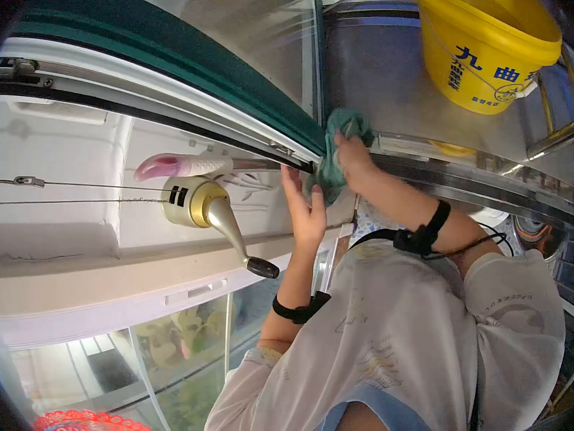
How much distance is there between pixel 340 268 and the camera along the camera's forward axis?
0.482 metres

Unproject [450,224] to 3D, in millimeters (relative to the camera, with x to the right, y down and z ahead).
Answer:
(234, 14, 255)

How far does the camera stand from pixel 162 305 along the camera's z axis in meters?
0.374

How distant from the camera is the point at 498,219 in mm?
690

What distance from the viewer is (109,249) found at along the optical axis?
0.227 metres

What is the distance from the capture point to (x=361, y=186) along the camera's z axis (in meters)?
0.324

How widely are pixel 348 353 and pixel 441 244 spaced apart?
0.207m

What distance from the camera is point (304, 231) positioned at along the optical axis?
34.0cm

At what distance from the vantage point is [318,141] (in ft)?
1.158

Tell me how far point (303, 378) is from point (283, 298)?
16.7 cm

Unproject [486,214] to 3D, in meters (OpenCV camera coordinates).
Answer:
(0.889, -0.004, 0.684)

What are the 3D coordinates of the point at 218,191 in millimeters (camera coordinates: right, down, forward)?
(-92, -31, 284)

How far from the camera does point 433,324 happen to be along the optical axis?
166 mm

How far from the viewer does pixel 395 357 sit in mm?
175
